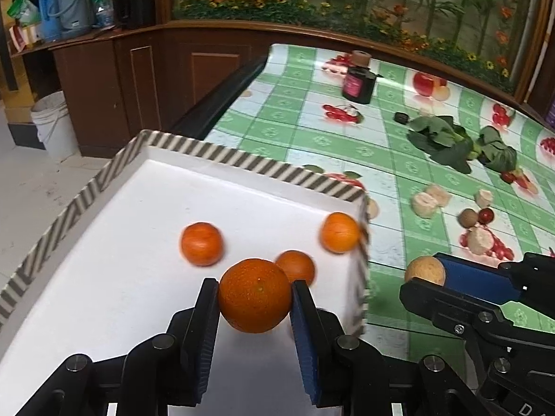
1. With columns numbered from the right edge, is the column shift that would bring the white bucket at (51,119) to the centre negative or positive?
negative
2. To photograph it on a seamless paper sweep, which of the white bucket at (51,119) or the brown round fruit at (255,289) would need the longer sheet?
the white bucket
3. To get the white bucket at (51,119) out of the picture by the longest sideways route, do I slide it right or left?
right
